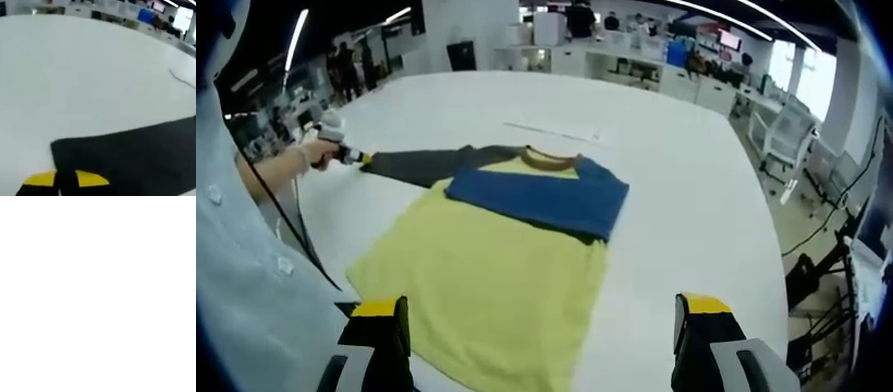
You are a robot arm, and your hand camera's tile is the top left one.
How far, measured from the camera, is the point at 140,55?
1.360 feet

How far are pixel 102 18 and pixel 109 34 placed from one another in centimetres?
373.2

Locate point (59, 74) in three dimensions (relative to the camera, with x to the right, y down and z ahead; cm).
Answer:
(-6.4, -4.2, 22.7)

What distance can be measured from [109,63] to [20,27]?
432mm

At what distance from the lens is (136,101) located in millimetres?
220

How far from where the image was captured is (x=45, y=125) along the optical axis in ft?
0.47

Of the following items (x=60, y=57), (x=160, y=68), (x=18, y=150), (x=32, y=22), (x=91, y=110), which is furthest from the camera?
(x=32, y=22)

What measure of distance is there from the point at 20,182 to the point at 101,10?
232.6cm

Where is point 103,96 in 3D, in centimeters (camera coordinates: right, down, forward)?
(0.8, -0.2, 20.7)

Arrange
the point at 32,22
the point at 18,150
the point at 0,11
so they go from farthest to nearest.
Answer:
1. the point at 0,11
2. the point at 32,22
3. the point at 18,150

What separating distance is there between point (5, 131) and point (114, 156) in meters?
0.12

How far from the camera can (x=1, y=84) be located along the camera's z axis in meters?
0.17

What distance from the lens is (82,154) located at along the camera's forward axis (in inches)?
5.00

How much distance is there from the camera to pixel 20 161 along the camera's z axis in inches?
4.10

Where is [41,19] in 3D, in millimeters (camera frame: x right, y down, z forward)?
(-272, -444, 607)

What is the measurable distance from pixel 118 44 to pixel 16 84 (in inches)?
14.22

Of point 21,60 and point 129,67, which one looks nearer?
point 21,60

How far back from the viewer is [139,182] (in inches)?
4.64

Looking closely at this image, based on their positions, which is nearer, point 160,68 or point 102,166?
point 102,166

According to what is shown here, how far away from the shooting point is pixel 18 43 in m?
0.31

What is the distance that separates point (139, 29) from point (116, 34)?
1718 mm

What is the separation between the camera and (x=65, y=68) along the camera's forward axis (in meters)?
0.24

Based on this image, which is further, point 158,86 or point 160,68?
point 160,68
